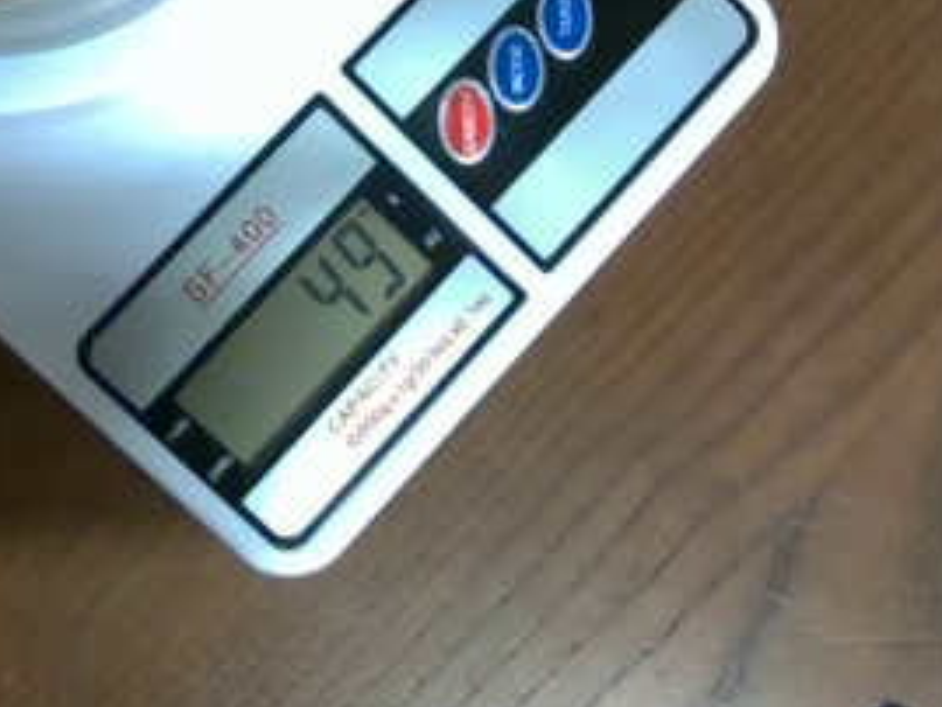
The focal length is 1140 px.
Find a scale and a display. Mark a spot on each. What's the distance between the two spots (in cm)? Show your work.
Scale: at (267, 201), depth ≈ 21.2 cm
Display: at (337, 295), depth ≈ 21.3 cm
Offset in the image plane ≈ 2.2 cm
Depth offset = 21.3 - 21.2 = 0.1 cm
Distance = √(offset in the image plane² + depth offset²) = √(2.2² + 0.1²) = 2.2 cm
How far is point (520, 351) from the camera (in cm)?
21.9
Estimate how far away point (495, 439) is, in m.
0.23
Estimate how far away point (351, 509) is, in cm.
21.3
